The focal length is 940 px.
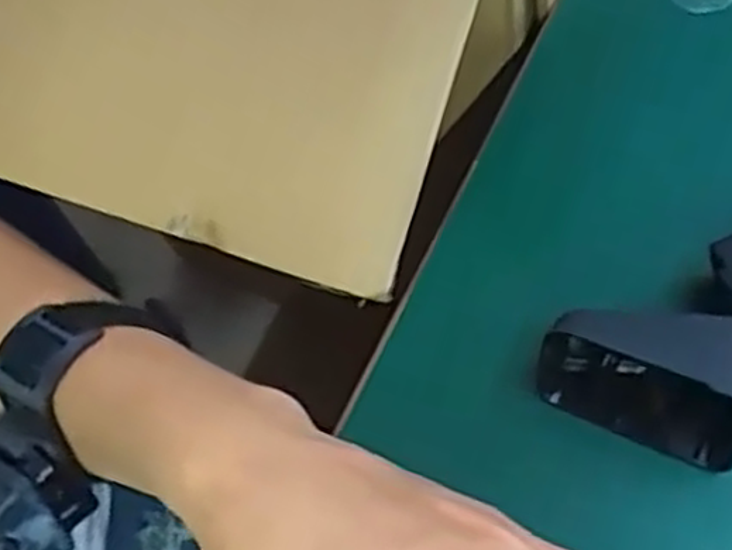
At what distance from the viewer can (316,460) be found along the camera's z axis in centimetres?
27.4

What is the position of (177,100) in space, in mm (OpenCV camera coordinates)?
(-91, -87, 483)

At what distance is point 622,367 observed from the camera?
12.63 inches

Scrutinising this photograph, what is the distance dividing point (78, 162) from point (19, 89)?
0.045 metres

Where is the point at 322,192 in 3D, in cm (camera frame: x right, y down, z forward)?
(-2.0, -4.3, 48.7)

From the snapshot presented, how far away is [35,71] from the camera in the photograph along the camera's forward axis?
49.2 cm

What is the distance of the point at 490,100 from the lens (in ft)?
1.538

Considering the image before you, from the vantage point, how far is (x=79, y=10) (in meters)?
0.472

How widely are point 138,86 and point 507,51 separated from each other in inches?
7.29

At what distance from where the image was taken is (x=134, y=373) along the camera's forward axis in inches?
12.24

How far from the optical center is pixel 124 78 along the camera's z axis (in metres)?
0.483

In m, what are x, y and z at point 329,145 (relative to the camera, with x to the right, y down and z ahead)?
(-0.016, -0.065, 0.479)

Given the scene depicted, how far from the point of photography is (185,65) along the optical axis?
1.545 ft

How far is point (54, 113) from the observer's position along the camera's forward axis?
1.643 ft

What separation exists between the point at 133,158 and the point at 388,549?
12.38 inches
